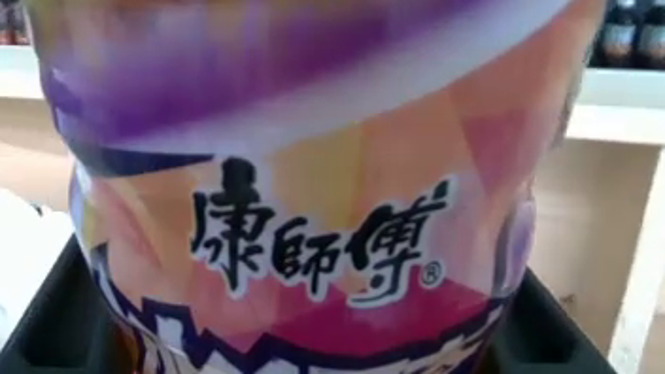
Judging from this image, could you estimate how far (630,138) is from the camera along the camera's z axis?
1.240 ft

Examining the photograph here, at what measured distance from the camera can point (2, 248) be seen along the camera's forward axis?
388 mm

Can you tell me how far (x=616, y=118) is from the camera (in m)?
0.376

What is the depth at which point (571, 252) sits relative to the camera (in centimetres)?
50.6

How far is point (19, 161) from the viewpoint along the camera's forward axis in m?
0.581

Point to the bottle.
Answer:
(329, 89)

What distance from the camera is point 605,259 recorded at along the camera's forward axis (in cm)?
48.7

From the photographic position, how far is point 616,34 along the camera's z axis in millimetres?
1777
